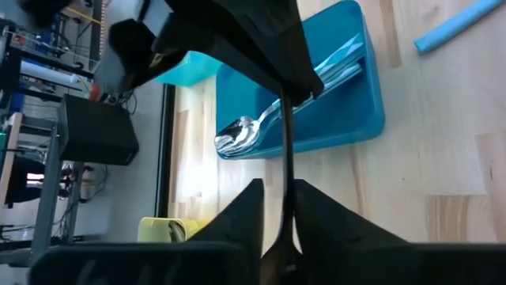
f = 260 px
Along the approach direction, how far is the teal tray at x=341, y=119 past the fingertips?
7.0 inches.
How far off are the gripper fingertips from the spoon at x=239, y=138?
7.2 inches.
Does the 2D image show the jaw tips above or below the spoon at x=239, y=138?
Below.
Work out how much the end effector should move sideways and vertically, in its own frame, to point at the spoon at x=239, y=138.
Left 1.1 inches, then down 1.4 inches.
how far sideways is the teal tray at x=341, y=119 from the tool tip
Right 3.3 inches.
